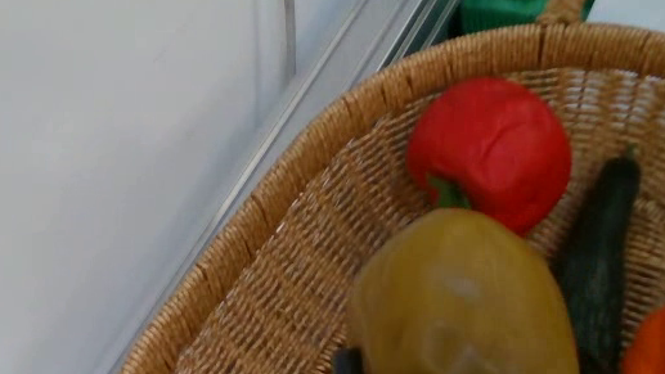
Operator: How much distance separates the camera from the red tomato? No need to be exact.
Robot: 36 cm.
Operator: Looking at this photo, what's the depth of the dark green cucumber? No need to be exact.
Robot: 35 cm.
